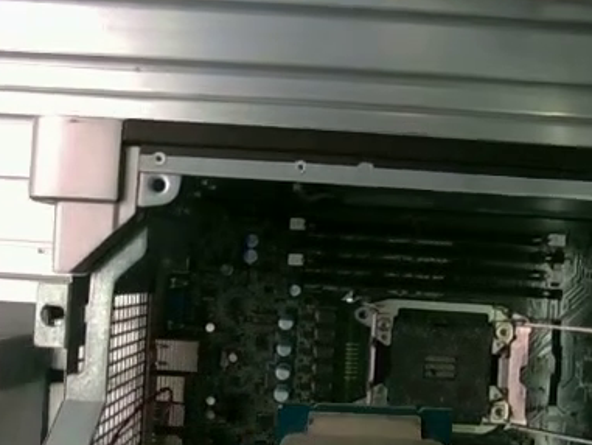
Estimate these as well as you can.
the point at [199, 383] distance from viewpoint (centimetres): 36
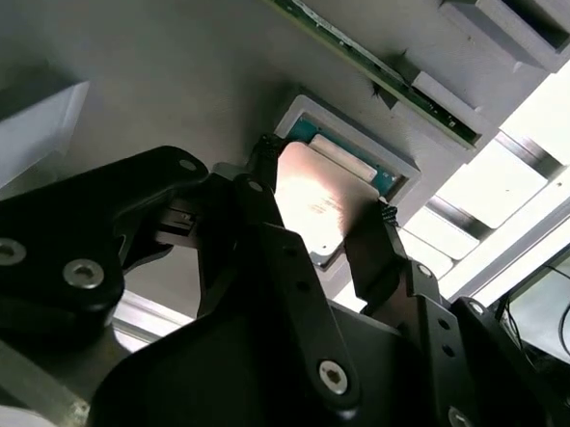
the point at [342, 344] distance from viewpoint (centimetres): 7
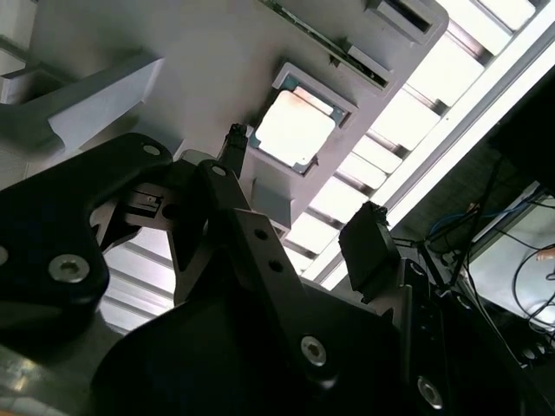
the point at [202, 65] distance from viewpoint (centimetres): 22
